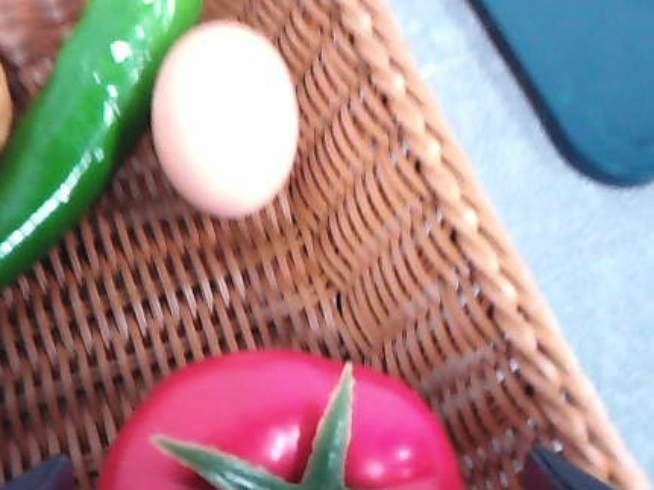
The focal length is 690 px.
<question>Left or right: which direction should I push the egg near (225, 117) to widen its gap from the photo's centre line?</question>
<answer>Left</answer>
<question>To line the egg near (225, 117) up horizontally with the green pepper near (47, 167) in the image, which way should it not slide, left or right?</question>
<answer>Right</answer>
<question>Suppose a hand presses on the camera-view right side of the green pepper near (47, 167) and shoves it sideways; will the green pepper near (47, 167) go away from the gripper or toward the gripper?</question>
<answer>Away from the gripper</answer>
